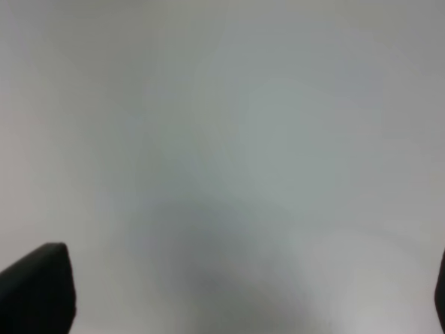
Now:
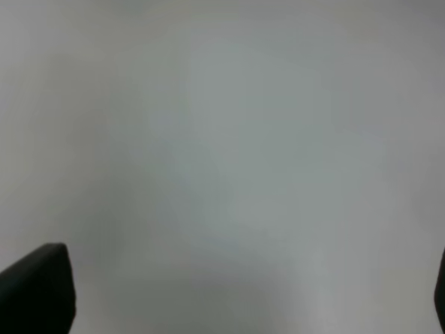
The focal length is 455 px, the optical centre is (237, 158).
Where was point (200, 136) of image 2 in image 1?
[229, 192]
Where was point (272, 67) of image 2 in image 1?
[312, 113]
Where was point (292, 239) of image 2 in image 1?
[332, 301]
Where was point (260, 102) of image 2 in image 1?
[298, 155]
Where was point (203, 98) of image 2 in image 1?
[230, 150]
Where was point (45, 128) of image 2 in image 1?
[57, 181]
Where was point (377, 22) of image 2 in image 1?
out of view
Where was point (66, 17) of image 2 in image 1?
[56, 48]
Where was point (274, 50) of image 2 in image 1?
[315, 92]
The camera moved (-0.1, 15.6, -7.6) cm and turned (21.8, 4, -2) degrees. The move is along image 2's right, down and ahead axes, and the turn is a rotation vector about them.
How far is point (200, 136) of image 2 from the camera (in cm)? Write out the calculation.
Match in image 1: (229, 192)
Lens distortion: small
With the camera's turn undone = (229, 192) rotated by (-21.8, -4, 2) degrees = (189, 380)
Shift in y = 380 - 136 = 244 px
Pixels from centre = 380 - 158 = 222 px
Depth = (focal length * move down - pixels from centre * move ahead) / shift = (455 * 15.6 - 222 * (-7.6)) / 244 = (7098 - (-1687.2)) / 244 = 8785.2 / 244 = 36.0 cm
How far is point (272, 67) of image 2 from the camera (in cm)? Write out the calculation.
Match in image 1: (312, 113)
Lens distortion: small
With the camera's turn undone = (312, 113) rotated by (-21.8, -4, 2) degrees = (280, 292)
Shift in y = 292 - 67 = 225 px
Pixels from centre = 292 - 158 = 134 px
Depth = (focal length * move down - pixels from centre * move ahead) / shift = (455 * 15.6 - 134 * (-7.6)) / 225 = (7098 - (-1018.4)) / 225 = 8116.4 / 225 = 36.1 cm
